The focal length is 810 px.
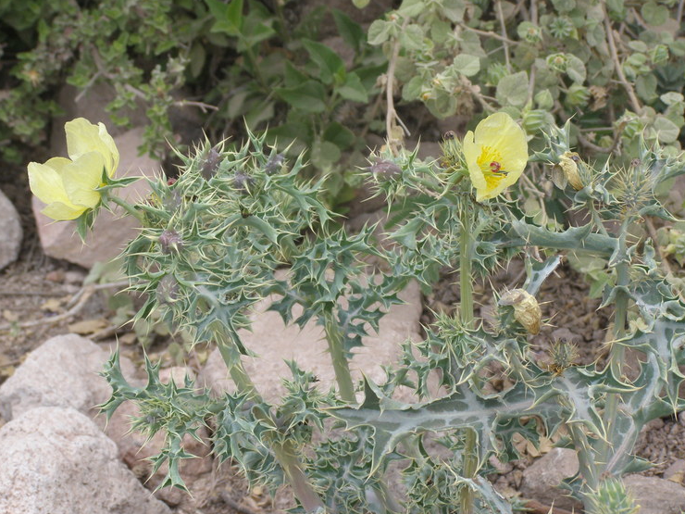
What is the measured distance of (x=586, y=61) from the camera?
320 centimetres

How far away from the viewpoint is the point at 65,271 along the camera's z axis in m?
4.03

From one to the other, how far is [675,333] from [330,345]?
0.86 m

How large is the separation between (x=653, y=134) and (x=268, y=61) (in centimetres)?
194

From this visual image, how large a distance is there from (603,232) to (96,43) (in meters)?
2.86

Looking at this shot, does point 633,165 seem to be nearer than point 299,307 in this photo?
Yes

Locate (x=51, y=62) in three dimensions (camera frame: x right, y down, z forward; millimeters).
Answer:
(-1406, -939, 3890)

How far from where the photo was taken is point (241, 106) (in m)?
3.88

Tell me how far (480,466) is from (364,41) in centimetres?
245

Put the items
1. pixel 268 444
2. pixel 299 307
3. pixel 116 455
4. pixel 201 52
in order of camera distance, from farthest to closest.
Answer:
pixel 201 52 > pixel 299 307 > pixel 116 455 > pixel 268 444

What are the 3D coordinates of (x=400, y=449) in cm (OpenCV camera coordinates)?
(18, 60, 250)

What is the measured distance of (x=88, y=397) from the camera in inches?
123

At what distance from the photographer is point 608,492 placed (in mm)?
1545

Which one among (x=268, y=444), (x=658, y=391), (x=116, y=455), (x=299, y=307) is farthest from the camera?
(x=299, y=307)

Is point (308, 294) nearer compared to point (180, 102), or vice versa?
point (308, 294)

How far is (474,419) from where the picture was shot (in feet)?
5.83

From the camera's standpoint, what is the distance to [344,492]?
222 cm

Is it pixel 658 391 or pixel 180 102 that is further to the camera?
pixel 180 102

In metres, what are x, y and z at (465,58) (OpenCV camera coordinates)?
(0.44, -0.71, 2.90)

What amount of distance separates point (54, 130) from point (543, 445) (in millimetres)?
3063

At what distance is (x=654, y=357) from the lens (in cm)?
177

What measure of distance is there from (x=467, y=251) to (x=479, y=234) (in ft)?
0.55

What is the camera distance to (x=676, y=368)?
1712 mm
